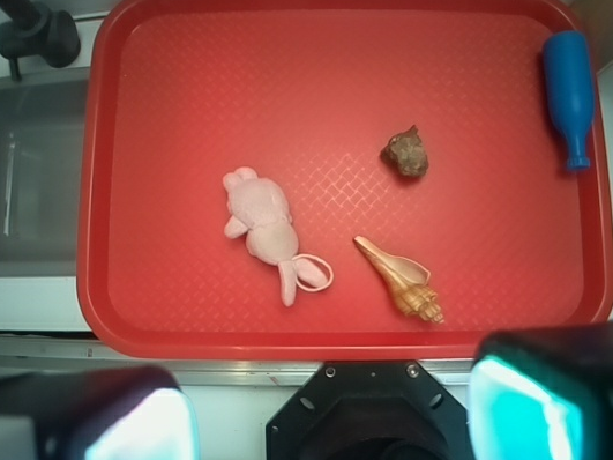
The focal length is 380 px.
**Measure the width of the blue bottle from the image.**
3.4 cm

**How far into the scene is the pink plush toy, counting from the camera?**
25.9 cm

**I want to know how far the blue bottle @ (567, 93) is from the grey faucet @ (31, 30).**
41.4 cm

